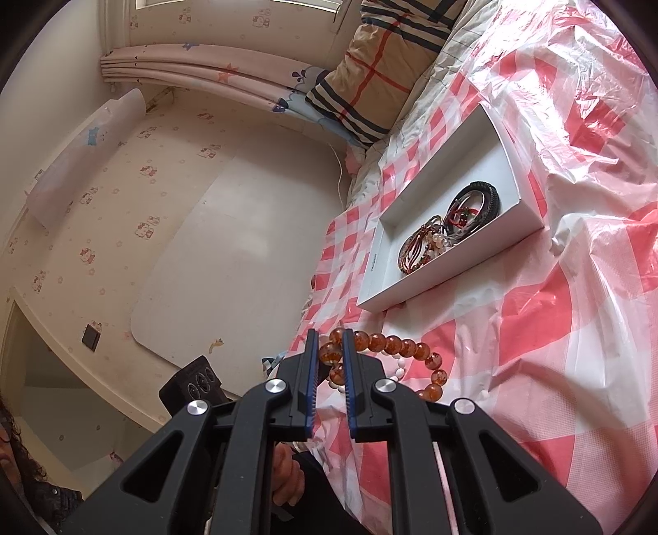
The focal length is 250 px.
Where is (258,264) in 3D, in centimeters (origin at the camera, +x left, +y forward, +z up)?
(28.3, 97.0, 4.5)

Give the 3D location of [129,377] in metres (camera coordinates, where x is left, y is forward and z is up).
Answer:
(0.740, 0.654, -0.374)

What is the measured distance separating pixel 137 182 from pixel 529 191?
140.4 cm

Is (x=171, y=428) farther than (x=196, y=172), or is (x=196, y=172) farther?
(x=196, y=172)

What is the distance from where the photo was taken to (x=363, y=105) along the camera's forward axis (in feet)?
2.707

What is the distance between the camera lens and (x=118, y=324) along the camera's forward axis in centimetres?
70.3

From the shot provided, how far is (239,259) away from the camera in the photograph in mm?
955

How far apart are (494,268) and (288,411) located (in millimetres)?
190

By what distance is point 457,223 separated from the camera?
0.248m

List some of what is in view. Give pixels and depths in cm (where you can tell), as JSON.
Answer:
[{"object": "striped pillow", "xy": [382, 70], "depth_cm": 67.3}, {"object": "pink curtain", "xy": [214, 78], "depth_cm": 86.7}, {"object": "white tray", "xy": [448, 273], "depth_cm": 23.2}, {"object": "dark bangle", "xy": [479, 203]}]

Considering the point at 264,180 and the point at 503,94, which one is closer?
the point at 503,94

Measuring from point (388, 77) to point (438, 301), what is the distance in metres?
0.868

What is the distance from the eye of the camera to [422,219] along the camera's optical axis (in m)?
0.356

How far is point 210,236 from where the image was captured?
950 millimetres

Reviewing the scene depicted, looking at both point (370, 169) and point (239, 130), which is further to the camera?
point (239, 130)

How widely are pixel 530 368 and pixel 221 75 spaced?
4.730ft

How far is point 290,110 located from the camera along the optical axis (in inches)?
37.52

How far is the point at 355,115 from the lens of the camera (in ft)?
2.898
